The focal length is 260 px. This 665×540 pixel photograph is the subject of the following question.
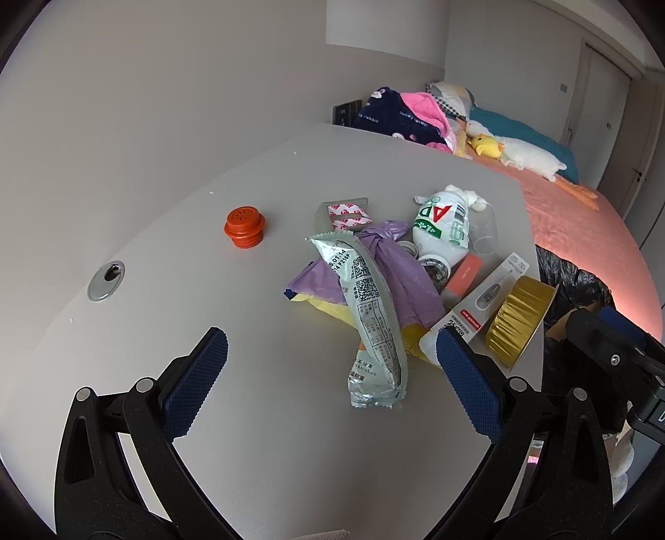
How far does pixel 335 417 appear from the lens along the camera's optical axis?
0.153 m

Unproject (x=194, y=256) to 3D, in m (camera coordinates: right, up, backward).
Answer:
(-0.153, 0.009, -0.252)

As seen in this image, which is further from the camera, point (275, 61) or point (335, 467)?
point (275, 61)

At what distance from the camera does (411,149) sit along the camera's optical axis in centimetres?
47.6

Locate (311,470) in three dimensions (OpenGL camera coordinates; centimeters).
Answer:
(-1.5, -13.2, -12.6)

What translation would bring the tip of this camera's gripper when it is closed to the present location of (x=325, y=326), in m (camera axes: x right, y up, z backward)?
(-0.007, -0.015, -0.072)

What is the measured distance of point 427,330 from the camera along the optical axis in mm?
173

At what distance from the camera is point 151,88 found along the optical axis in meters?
0.198

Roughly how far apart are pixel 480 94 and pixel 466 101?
0.974 m

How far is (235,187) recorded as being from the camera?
0.352 meters

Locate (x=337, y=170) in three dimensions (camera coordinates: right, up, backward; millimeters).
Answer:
(6, 148, -387)

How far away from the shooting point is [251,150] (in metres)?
0.420

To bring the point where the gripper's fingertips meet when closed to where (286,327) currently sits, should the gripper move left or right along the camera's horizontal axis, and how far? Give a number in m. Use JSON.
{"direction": "left", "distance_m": 0.037}

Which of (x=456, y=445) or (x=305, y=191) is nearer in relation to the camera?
(x=456, y=445)

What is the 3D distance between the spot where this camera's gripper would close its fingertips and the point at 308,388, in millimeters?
67

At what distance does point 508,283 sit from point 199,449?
0.955 ft

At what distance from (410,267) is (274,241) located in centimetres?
14.5

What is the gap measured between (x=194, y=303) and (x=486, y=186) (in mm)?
479

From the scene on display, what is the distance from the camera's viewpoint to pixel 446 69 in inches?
78.02

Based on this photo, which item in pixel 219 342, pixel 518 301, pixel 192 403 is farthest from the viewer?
pixel 518 301

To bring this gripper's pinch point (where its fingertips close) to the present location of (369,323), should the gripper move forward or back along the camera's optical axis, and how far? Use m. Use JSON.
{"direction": "forward", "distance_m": 0.026}

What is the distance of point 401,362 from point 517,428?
101 millimetres

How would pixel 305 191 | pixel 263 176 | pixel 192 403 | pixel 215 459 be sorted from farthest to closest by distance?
pixel 263 176, pixel 305 191, pixel 215 459, pixel 192 403

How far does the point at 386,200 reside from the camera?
0.333 m

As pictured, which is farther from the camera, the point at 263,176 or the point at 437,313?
the point at 263,176

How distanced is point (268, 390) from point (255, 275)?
4.40 inches

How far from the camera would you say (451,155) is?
1.568 ft
